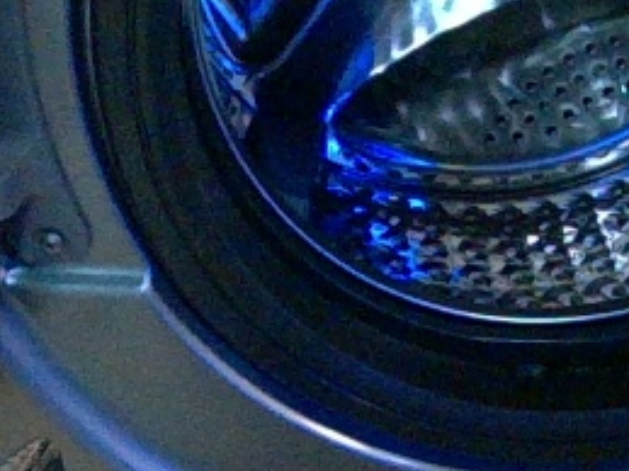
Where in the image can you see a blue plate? I can't spot any blue plate.
